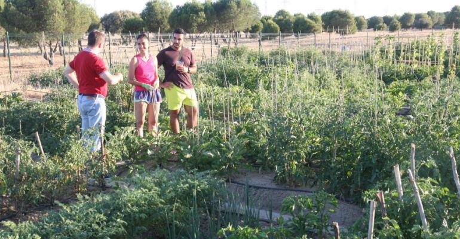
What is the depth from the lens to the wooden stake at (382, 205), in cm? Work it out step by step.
Opposite edges: (379, 190), (384, 217)
True span across the line of sight ≈ 13.1 cm
Span in pixels = √((384 - 379)² + (217 - 190)²) = 27 px
Focal length ≈ 450 px
Depth = focal length · true span / span in pixels = 450 · 13.1 / 27 = 218.3 cm
